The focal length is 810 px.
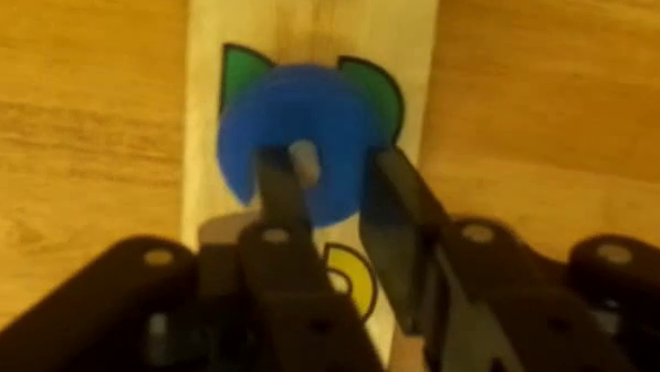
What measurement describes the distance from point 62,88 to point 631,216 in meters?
0.139

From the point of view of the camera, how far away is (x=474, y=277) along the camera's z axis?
0.123m

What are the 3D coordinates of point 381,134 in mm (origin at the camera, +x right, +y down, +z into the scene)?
(11, -11, 176)

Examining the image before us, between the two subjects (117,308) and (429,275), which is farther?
(429,275)

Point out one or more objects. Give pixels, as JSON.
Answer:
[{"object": "blue ring", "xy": [303, 97]}]

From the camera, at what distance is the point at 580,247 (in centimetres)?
13.3

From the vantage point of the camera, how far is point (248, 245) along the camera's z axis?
0.413 ft

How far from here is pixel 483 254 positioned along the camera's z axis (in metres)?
0.129

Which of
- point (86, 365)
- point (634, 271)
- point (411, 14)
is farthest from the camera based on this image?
point (411, 14)

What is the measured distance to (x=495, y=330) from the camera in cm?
10.8

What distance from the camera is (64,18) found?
0.611 ft

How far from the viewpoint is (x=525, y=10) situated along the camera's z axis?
18.7cm

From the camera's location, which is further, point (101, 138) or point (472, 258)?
point (101, 138)

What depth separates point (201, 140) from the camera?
0.642 feet

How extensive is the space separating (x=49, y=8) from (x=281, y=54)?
0.188 ft

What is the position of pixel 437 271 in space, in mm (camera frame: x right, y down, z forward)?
(17, 14, 137)

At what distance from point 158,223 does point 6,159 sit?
4.3 centimetres

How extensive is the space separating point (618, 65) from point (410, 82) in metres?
0.045
